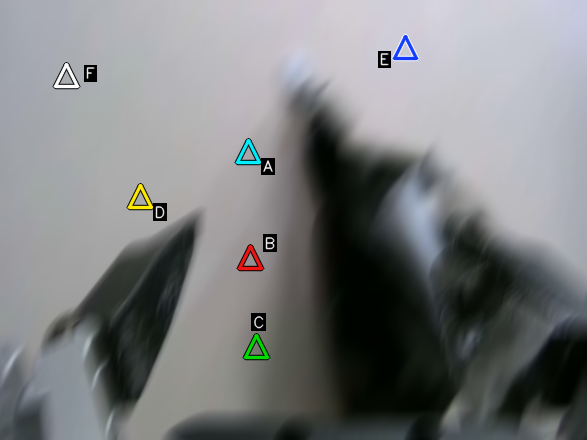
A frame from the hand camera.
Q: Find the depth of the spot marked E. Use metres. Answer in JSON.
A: {"answer_m": 0.505}
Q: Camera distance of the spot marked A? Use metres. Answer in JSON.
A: {"answer_m": 0.419}
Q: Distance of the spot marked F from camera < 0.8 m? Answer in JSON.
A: {"answer": true}
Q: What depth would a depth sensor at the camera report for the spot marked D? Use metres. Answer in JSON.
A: {"answer_m": 0.371}
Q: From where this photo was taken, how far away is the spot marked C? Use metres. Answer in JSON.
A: {"answer_m": 0.418}
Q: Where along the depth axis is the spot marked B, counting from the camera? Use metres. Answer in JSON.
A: {"answer_m": 0.418}
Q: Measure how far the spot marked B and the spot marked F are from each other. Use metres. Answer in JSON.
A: {"answer_m": 0.273}
